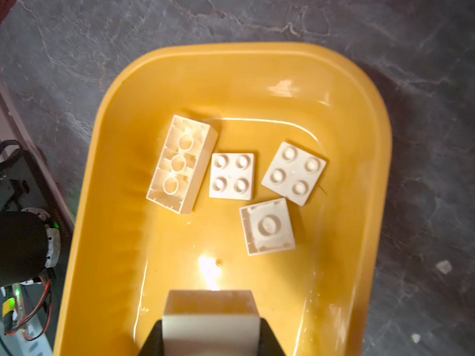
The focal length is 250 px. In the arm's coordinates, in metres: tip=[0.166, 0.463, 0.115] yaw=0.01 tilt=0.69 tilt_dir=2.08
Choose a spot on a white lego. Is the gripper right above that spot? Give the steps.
White lego: at (209, 348)
Where the gripper would land: (202, 336)
Gap right in the picture ≈ 0.008 m
Gap up in the picture ≈ 0.003 m
Picture right, in the arm's axes = (cos(yaw), sin(yaw)) = (cos(0.01), sin(0.01)) = (1.000, 0.010)
Picture up, in the arm's axes = (-sin(yaw), cos(yaw)) = (-0.010, 1.000)
Move = gap right × picture right + gap up × picture up = 0.008 × (1.000, 0.010) + 0.003 × (-0.010, 1.000) = (0.008, 0.003) m
New position = tip + move = (0.166, 0.463) + (0.008, 0.003) = (0.174, 0.466) m
Distance to move = √(0.008² + 0.003²) = 0.009 m
Lined up (within 0.02 m)? 0.009 < 0.02, so yes
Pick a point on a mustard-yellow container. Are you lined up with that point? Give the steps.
Mustard-yellow container: at (85, 217)
Where the gripper would land: (202, 336)
Gap right in the picture ≈ -0.093 m
Gap up in the picture ≈ 0.045 m
Picture right, in the arm's axes = (cos(yaw), sin(yaw)) = (cos(0.01), sin(0.01)) = (1.000, 0.010)
Picture up, in the arm's axes = (-sin(yaw), cos(yaw)) = (-0.010, 1.000)
Move = gap right × picture right + gap up × picture up = -0.093 × (1.000, 0.010) + 0.045 × (-0.010, 1.000) = (-0.093, 0.044) m
New position = tip + move = (0.166, 0.463) + (-0.093, 0.044) = (0.073, 0.507) m
Distance to move = √((-0.093)² + 0.044²) = 0.103 m
Lined up (within 0.02 m)? 0.103 ≥ 0.02, so no
